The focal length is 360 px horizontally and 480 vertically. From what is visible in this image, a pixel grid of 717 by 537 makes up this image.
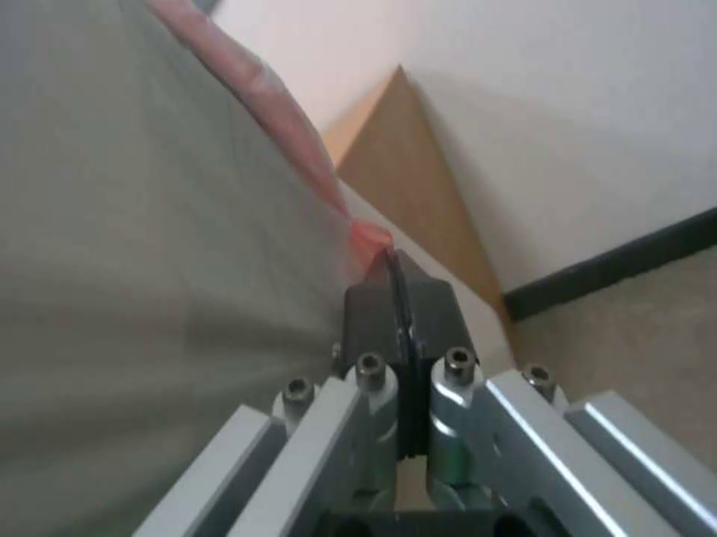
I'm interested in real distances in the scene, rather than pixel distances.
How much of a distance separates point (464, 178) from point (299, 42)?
0.333m

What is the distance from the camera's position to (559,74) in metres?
0.522

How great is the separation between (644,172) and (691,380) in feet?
0.767

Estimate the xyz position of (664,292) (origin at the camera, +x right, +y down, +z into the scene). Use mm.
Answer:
(490, 31, 570)

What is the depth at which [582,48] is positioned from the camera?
0.500m

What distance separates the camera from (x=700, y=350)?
19.43 inches

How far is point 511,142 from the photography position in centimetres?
58.3

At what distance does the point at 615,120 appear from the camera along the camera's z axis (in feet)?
1.727

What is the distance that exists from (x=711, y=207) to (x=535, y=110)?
28.6cm

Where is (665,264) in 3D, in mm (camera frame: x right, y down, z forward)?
(513, -4, 595)

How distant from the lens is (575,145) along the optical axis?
0.558 meters

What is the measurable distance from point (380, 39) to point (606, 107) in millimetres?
345

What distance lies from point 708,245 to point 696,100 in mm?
189

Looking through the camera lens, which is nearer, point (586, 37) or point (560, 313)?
point (586, 37)

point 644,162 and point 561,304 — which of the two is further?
point 561,304

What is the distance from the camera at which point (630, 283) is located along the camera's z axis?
617mm

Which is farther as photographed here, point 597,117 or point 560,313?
point 560,313

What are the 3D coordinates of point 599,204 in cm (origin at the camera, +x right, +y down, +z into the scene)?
(39.6, -7.7, 58.7)

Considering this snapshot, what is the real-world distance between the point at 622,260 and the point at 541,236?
133mm

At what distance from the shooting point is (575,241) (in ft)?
2.054

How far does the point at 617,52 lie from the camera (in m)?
0.491
